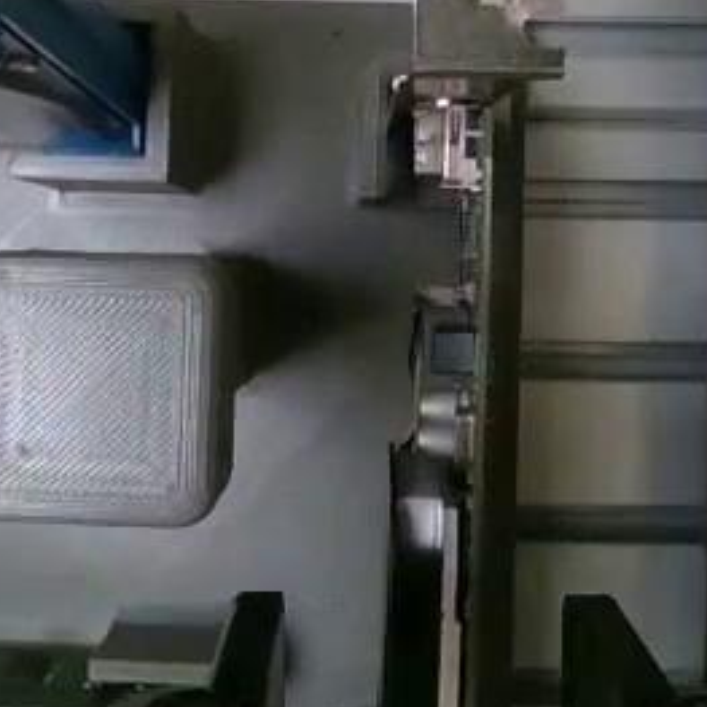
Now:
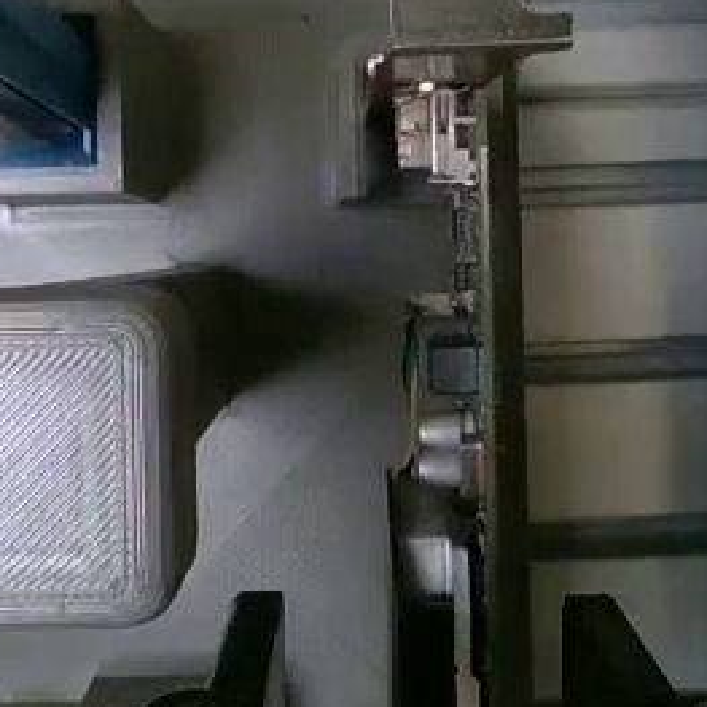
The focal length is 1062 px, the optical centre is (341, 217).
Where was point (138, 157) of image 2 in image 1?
[181, 151]
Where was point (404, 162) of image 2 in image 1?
[419, 168]
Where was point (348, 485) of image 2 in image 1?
[353, 460]
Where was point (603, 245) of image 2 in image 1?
[597, 255]
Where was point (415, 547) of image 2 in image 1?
[411, 507]
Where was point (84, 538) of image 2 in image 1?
[146, 452]
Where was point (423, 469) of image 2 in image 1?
[422, 440]
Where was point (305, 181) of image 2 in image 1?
[328, 181]
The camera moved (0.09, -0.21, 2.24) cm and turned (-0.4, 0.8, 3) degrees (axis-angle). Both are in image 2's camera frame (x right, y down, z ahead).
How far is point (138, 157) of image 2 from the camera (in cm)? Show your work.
Match in image 1: (181, 151)
Lens distortion: small
Without the rotation = (181, 151) rotated by (0.4, -0.8, -3) degrees = (162, 152)
Parallax in x = 162 - 138 = 24 px
Pixels from centre = 162 - 341 = -179 px
Depth = (focal length * move right - pixels from centre * move ahead) / parallax = (1062 * 0.09 - (-179) * 2.24) / 24 = (95.58 - (-400.96)) / 24 = 496.54 / 24 = 20.7 cm
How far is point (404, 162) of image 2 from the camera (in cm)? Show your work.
Match in image 1: (419, 168)
Lens distortion: small
Without the rotation = (419, 168) rotated by (0.4, -0.8, -3) degrees = (401, 157)
Parallax in y = 157 - 162 = -5 px, too small to triangulate
Estimated depth ≈ 17.8 cm
